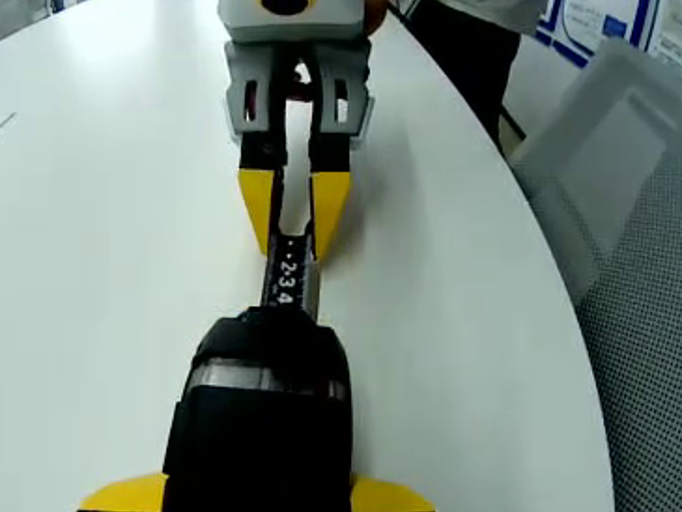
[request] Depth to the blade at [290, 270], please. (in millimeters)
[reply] 216 mm
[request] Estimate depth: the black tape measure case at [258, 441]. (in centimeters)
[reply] 7.8 cm
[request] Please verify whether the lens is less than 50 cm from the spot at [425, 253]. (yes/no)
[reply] yes
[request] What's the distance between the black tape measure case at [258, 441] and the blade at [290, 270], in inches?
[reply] 5.6 in
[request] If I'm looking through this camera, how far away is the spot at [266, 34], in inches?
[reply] 7.8 in
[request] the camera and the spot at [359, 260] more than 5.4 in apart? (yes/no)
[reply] yes
